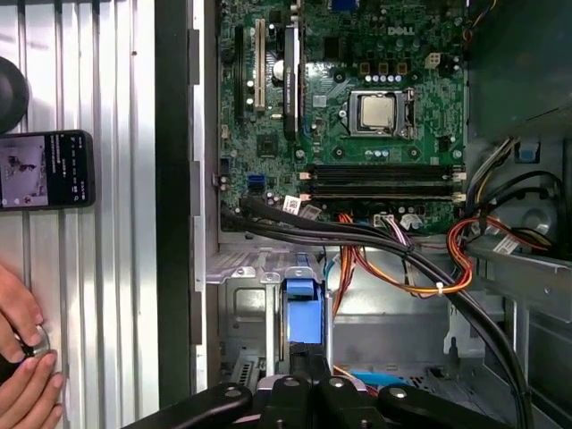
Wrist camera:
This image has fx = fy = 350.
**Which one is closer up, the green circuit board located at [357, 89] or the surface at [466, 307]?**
The surface at [466, 307]

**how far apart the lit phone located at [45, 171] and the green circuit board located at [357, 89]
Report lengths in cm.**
Roughly 32.9 centimetres

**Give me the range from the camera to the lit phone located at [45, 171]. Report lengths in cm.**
Roughly 36.1 centimetres

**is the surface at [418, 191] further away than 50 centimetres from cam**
No

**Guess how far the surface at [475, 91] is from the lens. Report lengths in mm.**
Roughly 344 millimetres

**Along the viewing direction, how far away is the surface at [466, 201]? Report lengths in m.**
Roughly 0.346 metres

